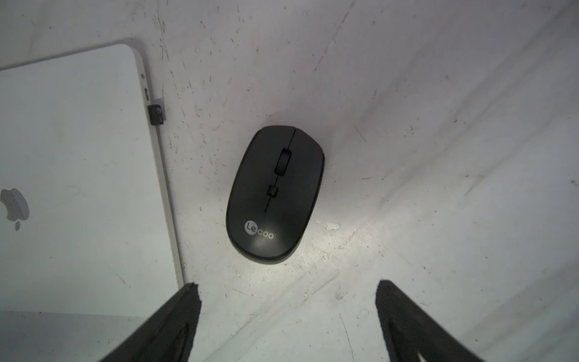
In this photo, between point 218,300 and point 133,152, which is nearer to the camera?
point 133,152

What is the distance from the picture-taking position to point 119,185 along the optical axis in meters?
0.17

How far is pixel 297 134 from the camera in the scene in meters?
0.14

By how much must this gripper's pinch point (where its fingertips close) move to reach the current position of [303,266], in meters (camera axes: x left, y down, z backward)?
(-0.014, 0.019, -0.073)

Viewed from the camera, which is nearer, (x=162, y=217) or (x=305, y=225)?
(x=305, y=225)

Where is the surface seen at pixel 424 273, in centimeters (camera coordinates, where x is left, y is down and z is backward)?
(-10.5, 6.8, -15.4)

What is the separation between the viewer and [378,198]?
0.495 ft

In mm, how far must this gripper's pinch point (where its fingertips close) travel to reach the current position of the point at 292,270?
78

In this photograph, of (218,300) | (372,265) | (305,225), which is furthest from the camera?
(218,300)

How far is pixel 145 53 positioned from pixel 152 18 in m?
0.03

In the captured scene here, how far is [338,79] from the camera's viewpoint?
0.14 m

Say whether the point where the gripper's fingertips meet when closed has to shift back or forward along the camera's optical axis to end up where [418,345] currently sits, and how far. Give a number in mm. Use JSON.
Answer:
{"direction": "back", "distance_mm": 28}

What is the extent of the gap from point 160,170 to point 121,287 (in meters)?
0.11

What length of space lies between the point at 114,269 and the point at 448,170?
0.28 meters

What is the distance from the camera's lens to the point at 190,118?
0.16 metres

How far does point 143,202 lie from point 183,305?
0.382 ft

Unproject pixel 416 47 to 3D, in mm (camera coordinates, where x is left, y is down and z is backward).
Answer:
(-86, -79, -133)

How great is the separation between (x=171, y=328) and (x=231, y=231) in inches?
2.69

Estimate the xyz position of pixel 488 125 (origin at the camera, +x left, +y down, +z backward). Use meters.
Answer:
(-0.134, -0.031, -0.133)

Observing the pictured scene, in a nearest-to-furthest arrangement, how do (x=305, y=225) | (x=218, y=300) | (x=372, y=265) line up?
1. (x=305, y=225)
2. (x=372, y=265)
3. (x=218, y=300)

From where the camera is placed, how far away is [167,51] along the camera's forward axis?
0.16 metres

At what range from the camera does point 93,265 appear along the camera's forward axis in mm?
184

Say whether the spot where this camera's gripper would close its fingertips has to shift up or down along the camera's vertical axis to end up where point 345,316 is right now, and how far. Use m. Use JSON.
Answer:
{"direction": "down", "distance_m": 0.058}

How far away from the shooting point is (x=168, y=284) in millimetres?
174

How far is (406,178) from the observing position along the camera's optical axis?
14.6 cm

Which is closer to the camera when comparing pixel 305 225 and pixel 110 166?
pixel 305 225

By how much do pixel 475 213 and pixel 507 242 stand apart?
0.03 metres
